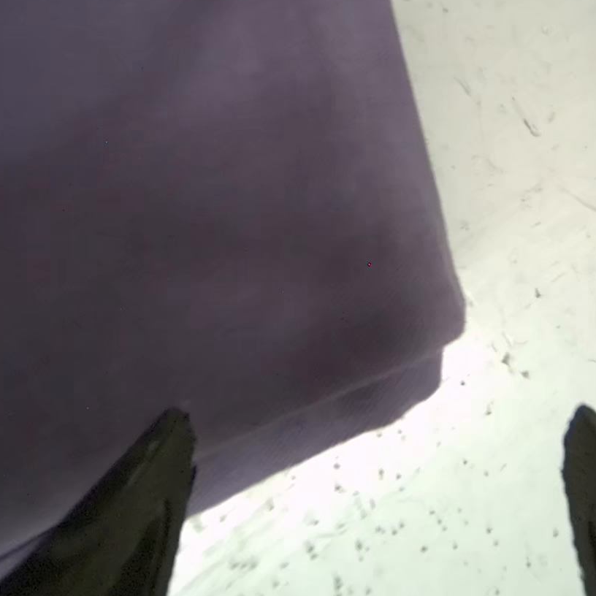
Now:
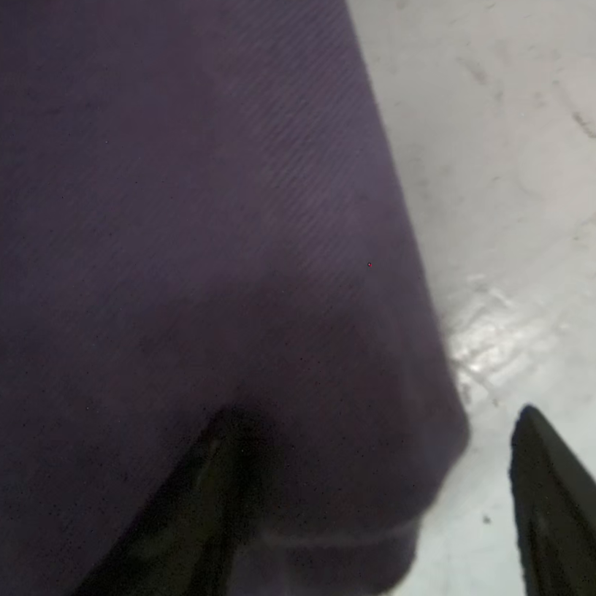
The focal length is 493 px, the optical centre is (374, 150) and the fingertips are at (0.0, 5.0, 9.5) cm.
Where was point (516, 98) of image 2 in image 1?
[488, 106]
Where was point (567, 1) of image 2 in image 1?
[521, 48]
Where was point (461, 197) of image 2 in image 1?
[453, 166]
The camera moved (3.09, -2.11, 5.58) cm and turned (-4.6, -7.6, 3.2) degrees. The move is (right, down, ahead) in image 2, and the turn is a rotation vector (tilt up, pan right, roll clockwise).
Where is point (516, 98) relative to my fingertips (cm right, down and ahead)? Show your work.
Same point in image 1: (488, 106)
Lens distortion: small
With the camera's turn undone = (488, 106) rotated by (4.6, 7.6, -3.2) degrees = (557, 54)
Disparity in y = 54 - 98 = -44 px
Pixels from centre = 54 - 150 = -96 px
Depth = (focal length * move down - pixels from centre * move ahead) / disparity = (493 * (-2.11) - (-96) * 5.58) / (-44) = (-1040.23 - (-535.68)) / (-44) = -504.55 / (-44) = 11.5 cm
Right of the camera = (x - centre x) * depth / focal length = (516 - 374) * 11.5 / 493 = 3.3 cm
Down from the camera = (y - centre y) * depth / focal length = (98 - 150) * 11.5 / 493 = -1.2 cm
From the fingertips = (right, down, depth) - fingertips = (3.3, -1.2, 11.5) - (0.0, 5.0, 9.5) = (3.3, -6.2, 2.0) cm
If I closed now, would that point be between the fingertips? no
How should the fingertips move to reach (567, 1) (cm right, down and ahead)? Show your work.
Same point in image 1: (521, 48)
Lens distortion: small
With the camera's turn undone = (521, 48) rotated by (4.6, 7.6, -3.2) degrees = (592, -11)
Disparity in x = 592 - 567 = 25 px
Pixels from centre = 592 - 374 = 218 px
Depth = (focal length * move right - pixels from centre * move ahead) / disparity = (493 * 3.09 - 218 * 5.58) / 25 = (1523.37 - 1216.44) / 25 = 306.93 / 25 = 12.3 cm
Right of the camera ~ 4.8 cm
Down from the camera ~ -3.5 cm
From the fingertips = (right, down, depth) - fingertips = (4.8, -3.5, 12.3) - (0.0, 5.0, 9.5) = (4.8, -8.5, 2.8) cm
If I closed now, would that point be between the fingertips? no
